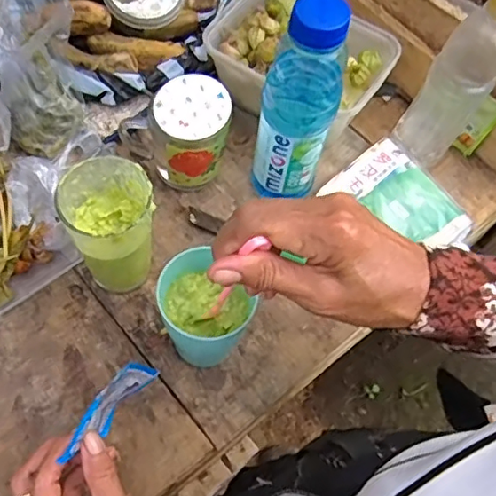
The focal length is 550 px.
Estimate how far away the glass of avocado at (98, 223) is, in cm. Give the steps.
Edges: (109, 155), (109, 291)
Real size: about 11.1 cm
Size in the image = 291 - 155 = 136 px
Depth = focal length * real size / size in the image = 550 * 11.1 / 136 = 44.9 cm
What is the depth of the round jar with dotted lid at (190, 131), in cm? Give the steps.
Edges: (190, 73), (190, 189)
Real size: about 10.7 cm
Size in the image = 189 - 73 = 116 px
Depth = focal length * real size / size in the image = 550 * 10.7 / 116 = 50.7 cm
